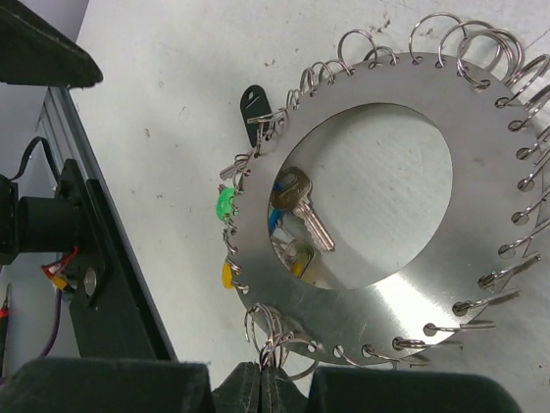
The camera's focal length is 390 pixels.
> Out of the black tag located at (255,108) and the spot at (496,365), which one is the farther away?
the black tag located at (255,108)
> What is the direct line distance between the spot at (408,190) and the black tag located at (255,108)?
11.5 cm
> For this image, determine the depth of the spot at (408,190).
17.1 cm
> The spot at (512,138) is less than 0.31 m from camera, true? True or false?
true
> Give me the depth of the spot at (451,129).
13.9 cm
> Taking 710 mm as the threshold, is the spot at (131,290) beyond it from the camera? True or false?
false
